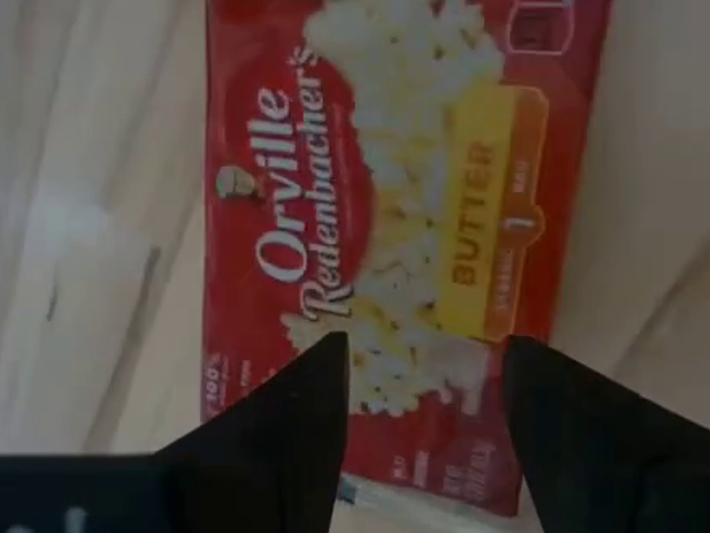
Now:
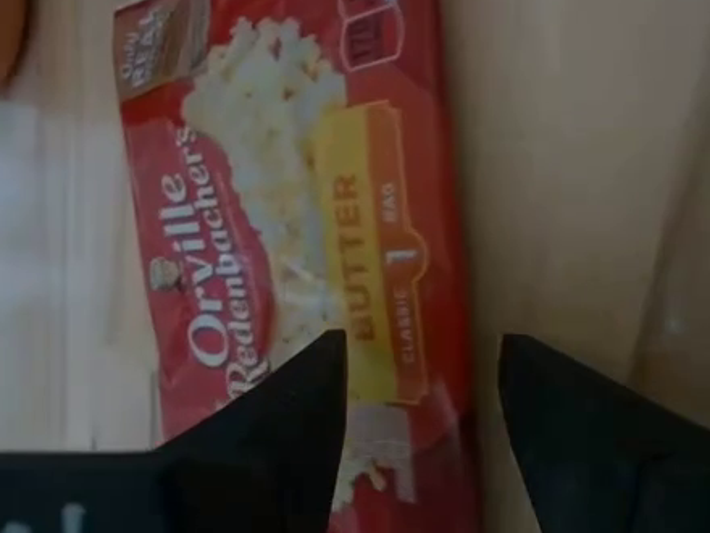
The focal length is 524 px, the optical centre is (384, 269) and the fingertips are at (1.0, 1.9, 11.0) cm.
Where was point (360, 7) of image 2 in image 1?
out of view
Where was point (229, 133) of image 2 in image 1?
[361, 70]
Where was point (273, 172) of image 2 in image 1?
[404, 120]
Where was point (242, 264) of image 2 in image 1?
[342, 194]
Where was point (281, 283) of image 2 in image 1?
[385, 220]
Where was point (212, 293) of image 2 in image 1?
[295, 213]
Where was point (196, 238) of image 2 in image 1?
[288, 158]
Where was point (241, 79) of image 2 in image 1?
[388, 22]
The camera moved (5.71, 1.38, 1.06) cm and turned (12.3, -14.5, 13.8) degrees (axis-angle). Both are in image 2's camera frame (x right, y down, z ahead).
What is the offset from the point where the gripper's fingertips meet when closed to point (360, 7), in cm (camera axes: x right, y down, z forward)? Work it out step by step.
Same point in image 1: out of view, so can't triangulate
Depth by eye ~ 11.3 cm
Right of the camera = (x - centre x) * depth / focal length = (360 - 384) * 11.3 / 524 = -0.5 cm
Down from the camera = (y - centre y) * depth / focal length = (7 - 269) * 11.3 / 524 = -5.7 cm
From the fingertips = (right, down, depth) - fingertips = (-0.5, -5.7, 11.3) - (1.0, 1.9, 11.0) = (-1.5, -7.6, 0.3) cm
Between the fingers? no
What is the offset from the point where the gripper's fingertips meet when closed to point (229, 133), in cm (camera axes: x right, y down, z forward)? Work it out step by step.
Same point in image 1: (361, 70)
Lens distortion: small
With the camera's turn undone = (361, 70) rotated by (-12.3, 14.5, -13.8) degrees = (460, 184)
Shift in x = 460 - 229 = 231 px
Pixels from centre = 460 - 384 = 76 px
Depth = (focal length * move right - pixels from centre * move ahead) / shift = (524 * 5.71 - 76 * 1.06) / 231 = (2992.04 - 80.56) / 231 = 2911.48 / 231 = 12.6 cm
Right of the camera = (x - centre x) * depth / focal length = (229 - 384) * 12.6 / 524 = -3.7 cm
Down from the camera = (y - centre y) * depth / focal length = (133 - 269) * 12.6 / 524 = -3.3 cm
From the fingertips = (right, down, depth) - fingertips = (-3.7, -3.3, 12.6) - (1.0, 1.9, 11.0) = (-4.7, -5.2, 1.6) cm
Between the fingers? no
